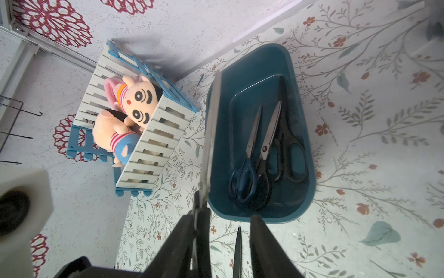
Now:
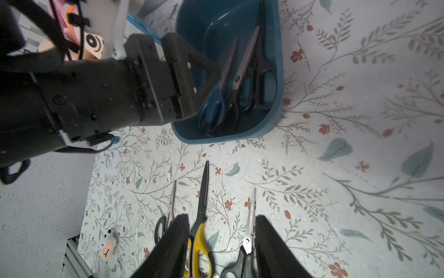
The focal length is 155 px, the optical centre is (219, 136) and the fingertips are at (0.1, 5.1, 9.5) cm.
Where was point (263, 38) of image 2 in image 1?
[285, 111]
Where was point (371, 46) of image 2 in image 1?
[398, 127]
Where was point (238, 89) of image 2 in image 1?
[267, 159]
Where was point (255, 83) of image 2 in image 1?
[283, 154]
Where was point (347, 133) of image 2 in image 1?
[391, 217]
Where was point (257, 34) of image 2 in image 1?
[279, 108]
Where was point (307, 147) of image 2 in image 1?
[346, 227]
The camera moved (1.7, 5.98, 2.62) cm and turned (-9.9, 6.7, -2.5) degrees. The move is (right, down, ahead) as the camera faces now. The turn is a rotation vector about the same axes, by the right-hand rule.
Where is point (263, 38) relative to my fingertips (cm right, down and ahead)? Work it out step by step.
In image 1: (285, 111)
Lens distortion: small, but non-square pixels can throw off triangulation
Depth ~ 24.0 cm
Right of the camera ~ 6.7 cm
Down from the camera ~ -14.0 cm
From the fingertips = (right, down, depth) - fingertips = (6.7, -14.0, 24.0) - (0.1, 5.1, 9.5) = (6.6, -19.1, 14.5) cm
Between the fingers? no
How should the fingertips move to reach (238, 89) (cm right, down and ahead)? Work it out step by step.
In image 1: (267, 159)
Lens distortion: small, but non-square pixels can throw off triangulation
Depth ~ 24.2 cm
Right of the camera ~ 3.0 cm
Down from the camera ~ -6.7 cm
From the fingertips = (right, down, depth) - fingertips = (3.0, -6.7, 24.2) - (0.1, 5.1, 9.5) = (2.9, -11.8, 14.7) cm
Between the fingers? no
